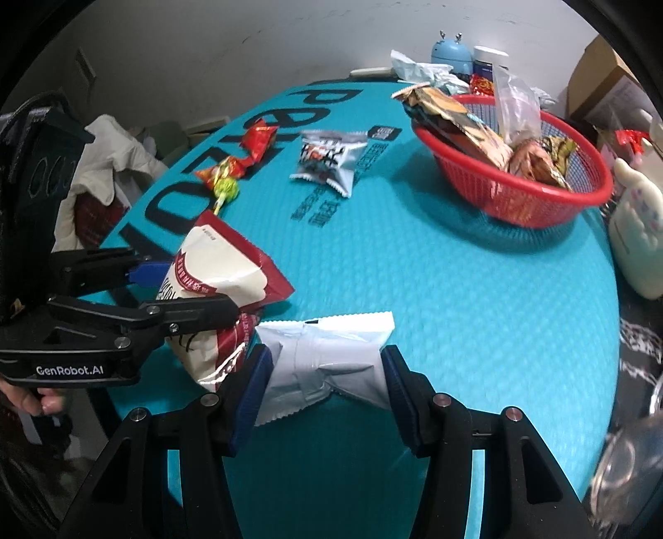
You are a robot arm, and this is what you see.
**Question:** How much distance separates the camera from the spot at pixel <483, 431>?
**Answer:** 58 millimeters

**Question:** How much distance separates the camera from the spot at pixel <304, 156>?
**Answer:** 209 millimeters

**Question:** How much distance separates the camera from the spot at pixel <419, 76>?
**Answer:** 335 millimeters

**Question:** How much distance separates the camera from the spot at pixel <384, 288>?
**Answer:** 156 millimeters

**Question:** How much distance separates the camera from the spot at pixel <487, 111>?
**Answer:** 183 millimeters

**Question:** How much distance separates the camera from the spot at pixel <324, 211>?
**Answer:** 205 millimeters

